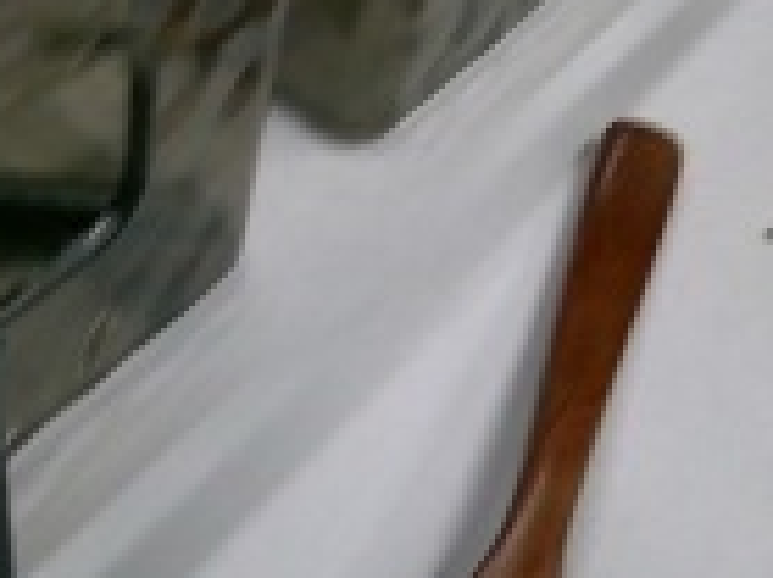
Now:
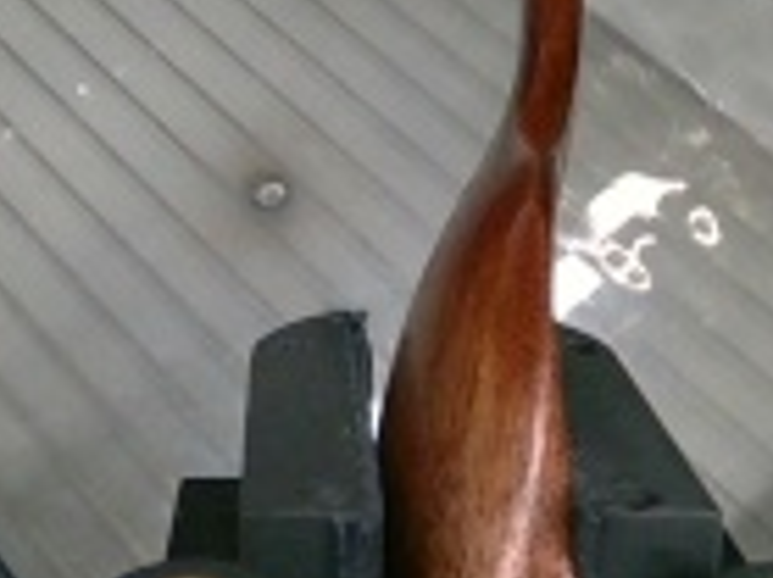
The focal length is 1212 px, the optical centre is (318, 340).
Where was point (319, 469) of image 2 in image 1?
on the gripper
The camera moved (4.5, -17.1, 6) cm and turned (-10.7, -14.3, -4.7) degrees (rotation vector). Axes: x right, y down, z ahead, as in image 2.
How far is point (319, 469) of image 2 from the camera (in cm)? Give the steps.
In image 1: it moves with the camera, so can't triangulate
Estimated depth: about 8.5 cm
